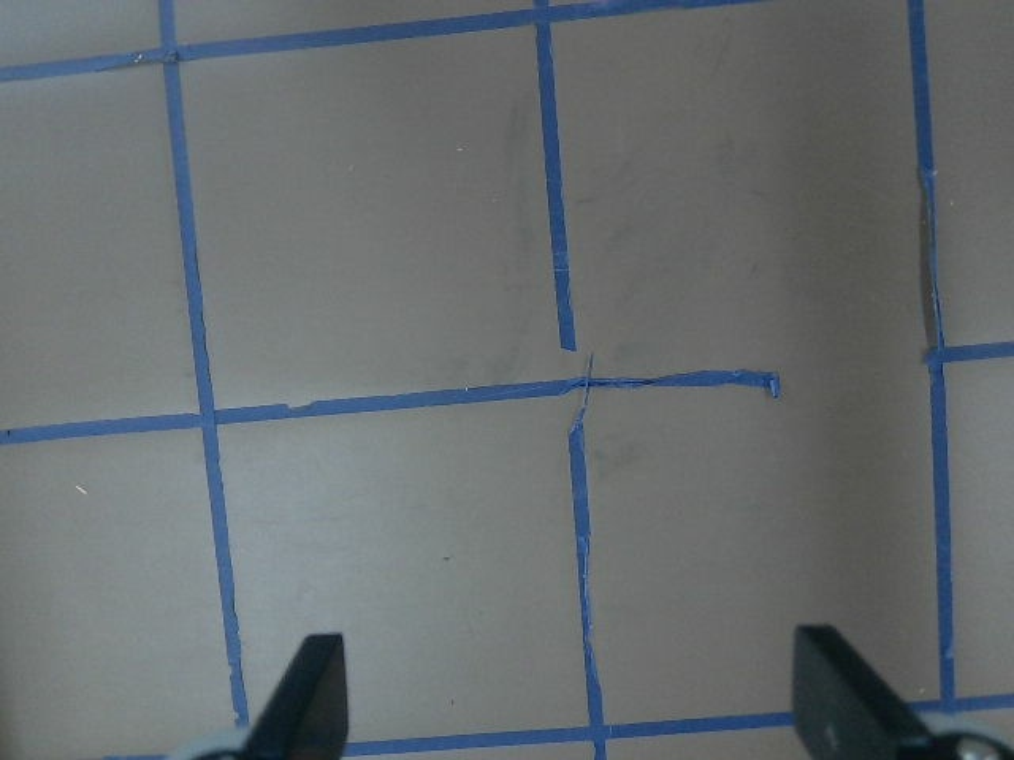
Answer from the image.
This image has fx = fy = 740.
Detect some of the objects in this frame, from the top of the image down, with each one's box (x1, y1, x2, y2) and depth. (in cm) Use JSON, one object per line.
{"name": "blue tape", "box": [0, 49, 168, 82], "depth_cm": 47.7}
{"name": "blue tape", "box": [927, 342, 1014, 364], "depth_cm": 47.2}
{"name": "blue tape", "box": [0, 413, 201, 445], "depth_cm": 49.4}
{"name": "blue tape", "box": [955, 694, 1014, 712], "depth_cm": 48.9}
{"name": "blue tape", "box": [610, 712, 792, 739], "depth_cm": 49.5}

